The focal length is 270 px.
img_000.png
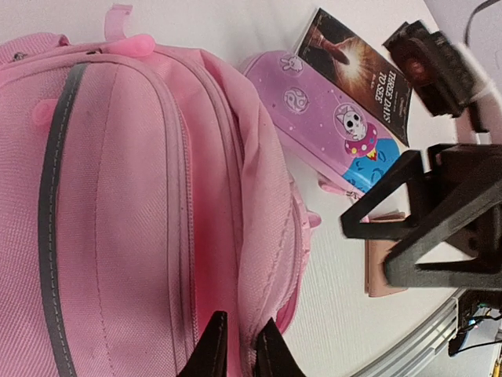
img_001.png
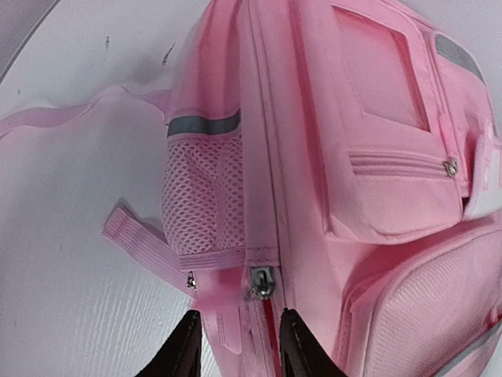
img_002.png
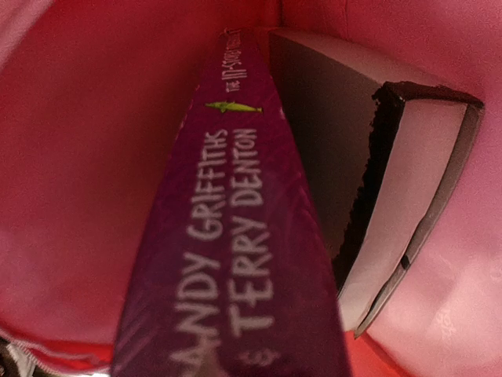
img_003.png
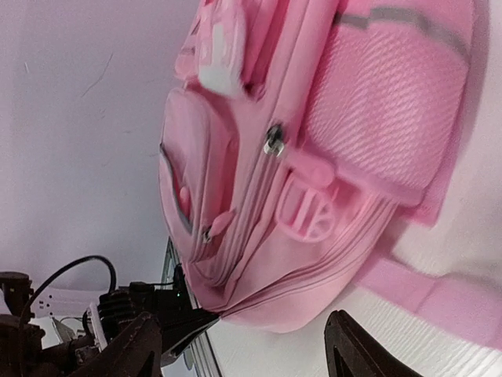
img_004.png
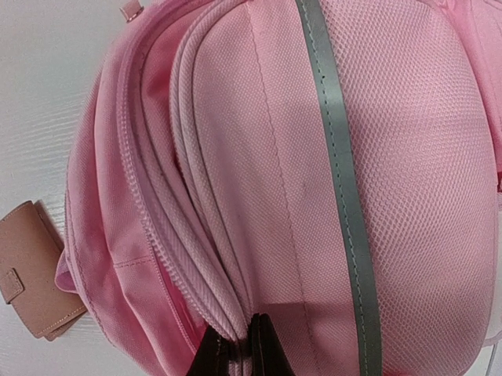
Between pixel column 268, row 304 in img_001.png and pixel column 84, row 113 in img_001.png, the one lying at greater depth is pixel column 84, row 113 in img_001.png.
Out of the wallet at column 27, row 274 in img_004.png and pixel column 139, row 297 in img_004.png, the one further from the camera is the wallet at column 27, row 274 in img_004.png.
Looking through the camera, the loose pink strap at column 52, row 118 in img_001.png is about 19 centimetres away.
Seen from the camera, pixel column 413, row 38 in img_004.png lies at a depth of 10 centimetres.
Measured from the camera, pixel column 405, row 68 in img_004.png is 10 centimetres away.
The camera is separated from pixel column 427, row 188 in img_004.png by 11 centimetres.
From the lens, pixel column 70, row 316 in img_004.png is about 17 centimetres away.
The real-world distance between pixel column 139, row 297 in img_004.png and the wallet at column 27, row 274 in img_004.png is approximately 13 centimetres.
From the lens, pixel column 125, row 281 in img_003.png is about 77 centimetres away.
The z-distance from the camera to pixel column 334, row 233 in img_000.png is 31 centimetres.
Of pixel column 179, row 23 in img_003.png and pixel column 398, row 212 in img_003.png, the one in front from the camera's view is pixel column 398, row 212 in img_003.png.
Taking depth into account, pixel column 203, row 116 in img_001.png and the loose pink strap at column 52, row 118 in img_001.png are 16 centimetres apart.
